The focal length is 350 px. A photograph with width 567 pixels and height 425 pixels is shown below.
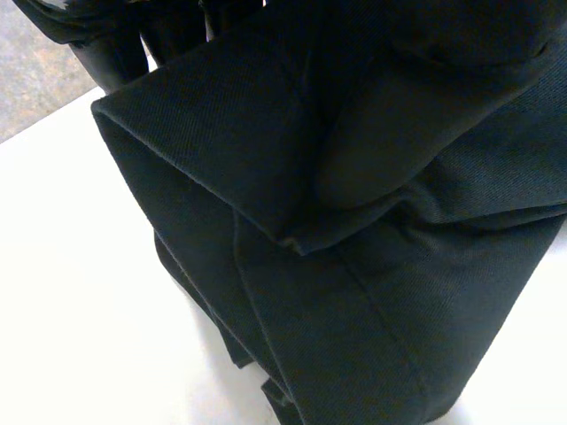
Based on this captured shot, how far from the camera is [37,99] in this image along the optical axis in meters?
0.509

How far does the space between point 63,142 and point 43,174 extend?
0.188ft

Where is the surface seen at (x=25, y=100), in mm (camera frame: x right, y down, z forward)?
(-378, -168, 502)

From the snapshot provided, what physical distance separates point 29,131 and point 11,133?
0.112ft

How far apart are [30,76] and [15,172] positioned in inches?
5.94

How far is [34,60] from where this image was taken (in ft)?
1.596

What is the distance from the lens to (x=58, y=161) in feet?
1.424

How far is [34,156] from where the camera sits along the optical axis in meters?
0.458

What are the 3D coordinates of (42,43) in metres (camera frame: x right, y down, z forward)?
(-0.337, -0.240, 0.481)

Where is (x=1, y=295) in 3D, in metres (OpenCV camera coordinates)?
(-0.263, 0.074, 0.320)

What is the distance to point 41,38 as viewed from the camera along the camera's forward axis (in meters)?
0.478

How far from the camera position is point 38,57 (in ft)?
1.594

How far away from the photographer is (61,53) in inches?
19.55

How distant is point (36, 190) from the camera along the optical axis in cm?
40.7

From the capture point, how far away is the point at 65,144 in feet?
1.488
